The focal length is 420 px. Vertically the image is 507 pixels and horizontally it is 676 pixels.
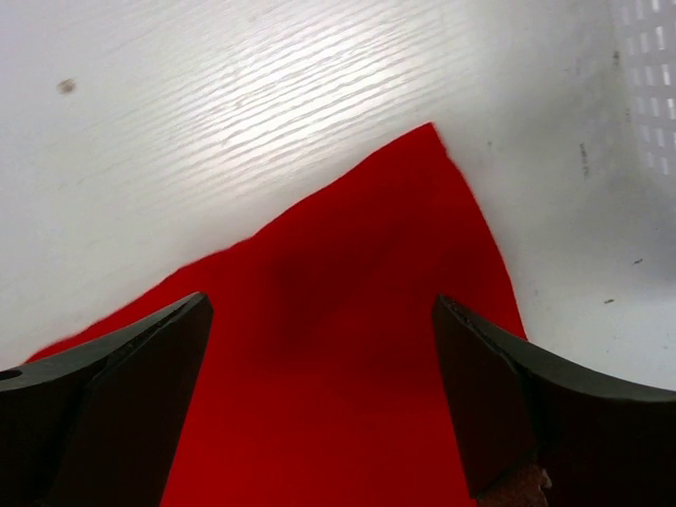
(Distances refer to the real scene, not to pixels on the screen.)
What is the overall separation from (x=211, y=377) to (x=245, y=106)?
0.447ft

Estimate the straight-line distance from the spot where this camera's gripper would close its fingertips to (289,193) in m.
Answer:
0.063

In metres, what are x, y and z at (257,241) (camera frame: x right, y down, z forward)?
(-0.038, -0.009, 0.195)

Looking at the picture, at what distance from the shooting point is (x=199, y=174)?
0.617ft

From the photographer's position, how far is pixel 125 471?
9.1 cm

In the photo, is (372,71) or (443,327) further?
(372,71)

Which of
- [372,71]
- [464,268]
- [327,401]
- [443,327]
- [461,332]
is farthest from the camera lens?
[327,401]

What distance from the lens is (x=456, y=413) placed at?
0.123 m

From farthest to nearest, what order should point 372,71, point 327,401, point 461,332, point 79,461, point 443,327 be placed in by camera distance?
point 327,401 → point 372,71 → point 443,327 → point 461,332 → point 79,461

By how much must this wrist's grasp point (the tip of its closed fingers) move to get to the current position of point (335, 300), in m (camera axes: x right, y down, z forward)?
(0.005, 0.003, 0.051)

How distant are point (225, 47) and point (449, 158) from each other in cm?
10.6

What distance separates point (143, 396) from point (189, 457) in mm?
158

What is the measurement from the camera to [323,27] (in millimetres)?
169

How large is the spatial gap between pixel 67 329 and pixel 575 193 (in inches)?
10.12

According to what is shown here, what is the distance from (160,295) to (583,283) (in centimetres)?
20.5

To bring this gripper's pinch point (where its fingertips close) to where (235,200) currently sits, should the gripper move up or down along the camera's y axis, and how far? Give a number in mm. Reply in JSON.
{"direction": "up", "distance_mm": 44}

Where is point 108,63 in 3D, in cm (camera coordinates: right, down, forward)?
(-9.9, -8.5, 17.7)

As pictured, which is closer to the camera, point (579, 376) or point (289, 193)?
point (579, 376)

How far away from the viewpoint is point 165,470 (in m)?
0.113

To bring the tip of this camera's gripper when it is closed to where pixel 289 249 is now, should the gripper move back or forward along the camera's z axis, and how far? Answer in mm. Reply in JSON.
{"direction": "forward", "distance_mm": 45}

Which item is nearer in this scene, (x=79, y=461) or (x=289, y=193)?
(x=79, y=461)

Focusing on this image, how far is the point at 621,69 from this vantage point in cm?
16.2

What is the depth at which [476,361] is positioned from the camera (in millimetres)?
106

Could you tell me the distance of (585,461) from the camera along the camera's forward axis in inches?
2.40

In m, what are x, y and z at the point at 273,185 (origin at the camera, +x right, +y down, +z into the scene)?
(-0.030, -0.034, 0.188)

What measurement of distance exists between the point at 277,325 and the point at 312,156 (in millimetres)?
84

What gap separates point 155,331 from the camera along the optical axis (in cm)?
10.6
